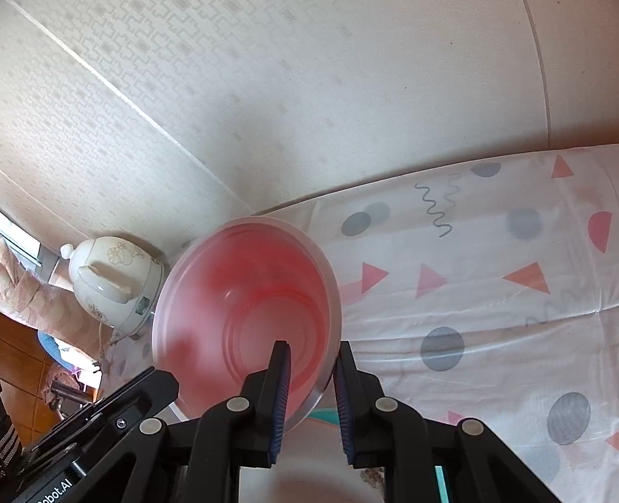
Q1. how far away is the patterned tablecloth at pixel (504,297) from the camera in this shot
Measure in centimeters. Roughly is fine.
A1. 16cm

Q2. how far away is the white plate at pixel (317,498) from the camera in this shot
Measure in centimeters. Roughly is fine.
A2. 13cm

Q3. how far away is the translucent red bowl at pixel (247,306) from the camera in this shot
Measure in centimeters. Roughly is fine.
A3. 18cm

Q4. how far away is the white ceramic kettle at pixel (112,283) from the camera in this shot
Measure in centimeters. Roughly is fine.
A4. 33cm

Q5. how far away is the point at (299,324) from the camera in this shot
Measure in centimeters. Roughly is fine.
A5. 17cm

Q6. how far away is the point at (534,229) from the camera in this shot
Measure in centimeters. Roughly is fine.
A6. 17cm

